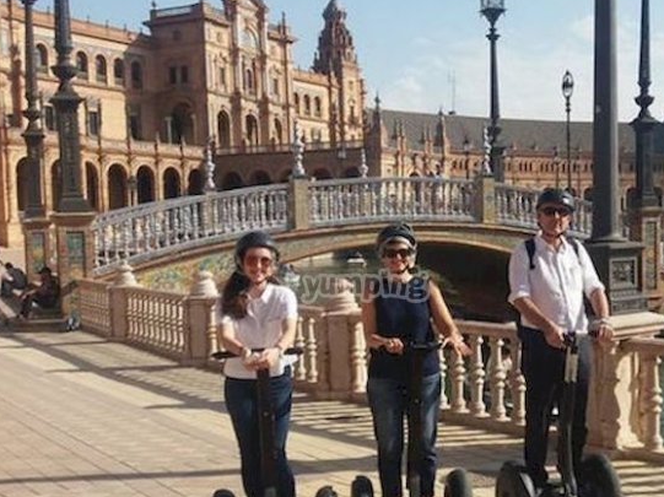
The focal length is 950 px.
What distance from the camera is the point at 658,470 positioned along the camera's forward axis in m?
6.95

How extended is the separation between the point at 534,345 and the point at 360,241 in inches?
687

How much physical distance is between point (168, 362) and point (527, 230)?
13621mm

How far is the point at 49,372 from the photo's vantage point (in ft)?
41.6

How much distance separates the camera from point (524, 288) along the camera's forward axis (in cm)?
527

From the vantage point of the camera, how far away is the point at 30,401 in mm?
10473

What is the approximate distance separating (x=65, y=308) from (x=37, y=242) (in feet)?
6.71

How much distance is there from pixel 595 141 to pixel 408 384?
3943mm

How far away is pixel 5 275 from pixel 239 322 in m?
20.2

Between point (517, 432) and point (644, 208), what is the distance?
46.9 feet

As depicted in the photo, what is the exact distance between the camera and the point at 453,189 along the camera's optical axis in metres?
25.0

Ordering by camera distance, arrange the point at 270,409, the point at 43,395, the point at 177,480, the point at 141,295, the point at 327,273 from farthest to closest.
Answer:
the point at 327,273
the point at 141,295
the point at 43,395
the point at 177,480
the point at 270,409

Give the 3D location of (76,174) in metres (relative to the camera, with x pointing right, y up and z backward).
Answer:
(-4.85, 1.39, -18.14)

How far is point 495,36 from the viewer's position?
2373cm

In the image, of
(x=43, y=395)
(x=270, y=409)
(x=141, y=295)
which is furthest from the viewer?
(x=141, y=295)

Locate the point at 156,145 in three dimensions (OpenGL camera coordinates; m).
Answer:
(-14.01, 8.22, -76.26)

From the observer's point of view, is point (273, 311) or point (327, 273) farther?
point (327, 273)

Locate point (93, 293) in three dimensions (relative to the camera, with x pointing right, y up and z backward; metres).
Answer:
(-4.33, -0.83, -17.26)

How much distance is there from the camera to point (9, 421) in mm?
9406

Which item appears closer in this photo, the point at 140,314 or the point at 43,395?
the point at 43,395

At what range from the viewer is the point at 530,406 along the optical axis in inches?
210

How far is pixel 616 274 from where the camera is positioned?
8019mm

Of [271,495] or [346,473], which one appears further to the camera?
[346,473]
